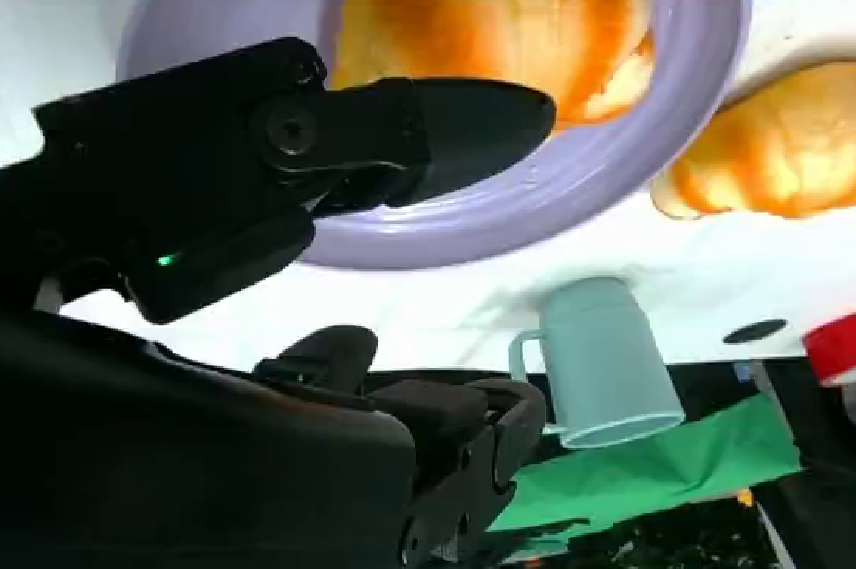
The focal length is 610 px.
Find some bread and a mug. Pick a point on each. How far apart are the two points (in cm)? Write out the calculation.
Bread: at (821, 139), depth ≈ 23.3 cm
Mug: at (615, 395), depth ≈ 36.5 cm
Difference in the image plane ≈ 12.9 cm
Depth difference = 36.5 - 23.3 = 13.2 cm
Total distance = sqrt(difference in the image plane^2 + depth difference^2) = sqrt(12.9^2 + 13.2^2) = 18.5 cm
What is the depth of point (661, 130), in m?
0.234
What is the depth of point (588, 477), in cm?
83.4
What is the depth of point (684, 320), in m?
0.500
